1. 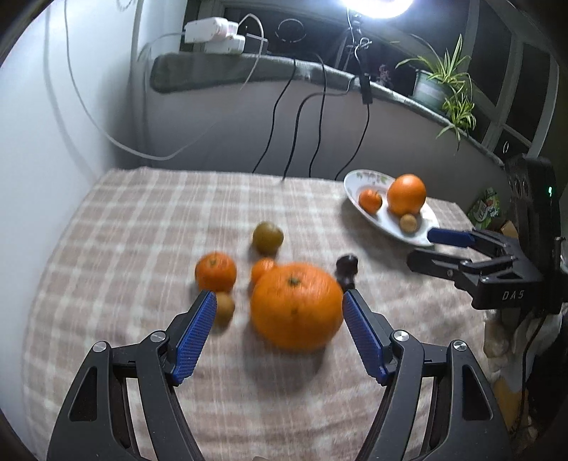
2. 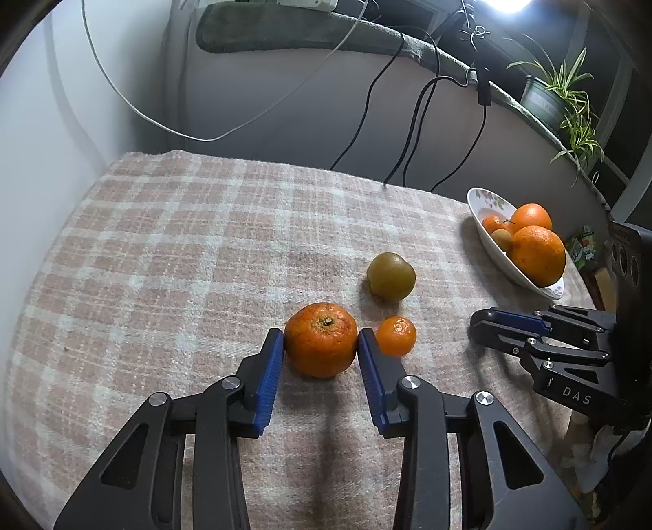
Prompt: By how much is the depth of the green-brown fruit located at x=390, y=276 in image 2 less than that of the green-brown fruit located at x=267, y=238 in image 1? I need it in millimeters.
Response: 69 millimetres

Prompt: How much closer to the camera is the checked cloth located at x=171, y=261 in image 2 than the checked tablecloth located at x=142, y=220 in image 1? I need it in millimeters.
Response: 86 millimetres

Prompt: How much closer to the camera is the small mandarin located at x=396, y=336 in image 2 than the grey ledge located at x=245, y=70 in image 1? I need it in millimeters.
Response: 190 millimetres

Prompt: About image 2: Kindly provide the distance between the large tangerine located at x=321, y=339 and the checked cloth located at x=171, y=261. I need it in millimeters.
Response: around 113 millimetres

